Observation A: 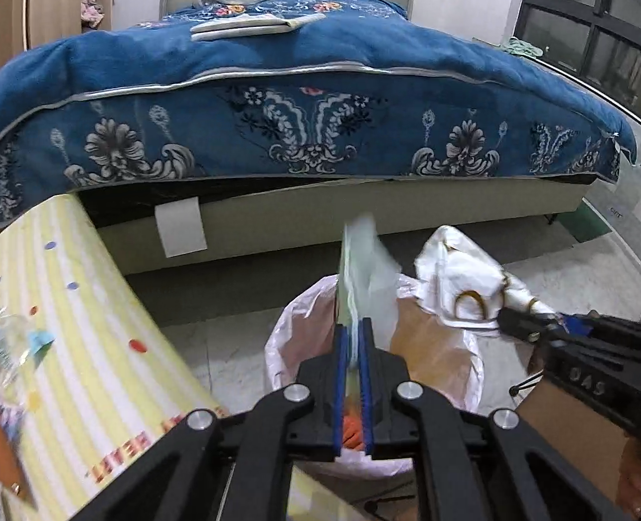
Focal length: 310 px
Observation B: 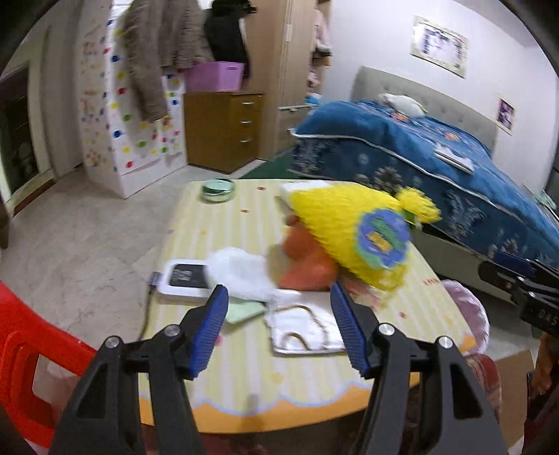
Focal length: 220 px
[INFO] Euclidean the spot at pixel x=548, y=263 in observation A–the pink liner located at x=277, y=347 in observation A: 101.1 centimetres.
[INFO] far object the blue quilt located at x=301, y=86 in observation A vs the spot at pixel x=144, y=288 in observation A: The spot at pixel x=144, y=288 in observation A.
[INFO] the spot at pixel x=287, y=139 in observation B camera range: 180.9 centimetres.
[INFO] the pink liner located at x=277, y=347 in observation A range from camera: 34.4 centimetres.
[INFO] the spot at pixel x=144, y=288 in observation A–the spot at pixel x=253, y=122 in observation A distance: 54.5 centimetres.
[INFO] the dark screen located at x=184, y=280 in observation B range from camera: 23.9 centimetres.
